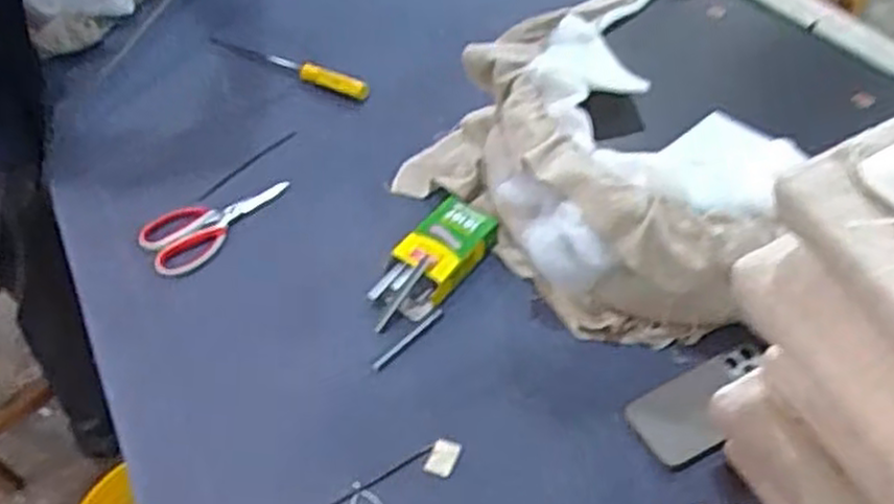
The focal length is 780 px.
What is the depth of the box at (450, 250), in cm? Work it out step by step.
Opposite edges: (496, 229), (429, 297)
Real span across the line of sight ≈ 11.4 cm
Apparent span = √((496 - 429)² + (297 - 229)²) = 95 px
Depth = focal length × real span / apparent span = 780 × 11.4 / 95 = 93.6 cm
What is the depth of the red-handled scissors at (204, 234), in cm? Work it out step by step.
Opposite edges: (149, 251), (289, 181)
Real span across the line of sight ≈ 20.1 cm
Apparent span = √((289 - 149)² + (251 - 181)²) = 157 px
Depth = focal length × real span / apparent span = 780 × 20.1 / 157 = 99.9 cm
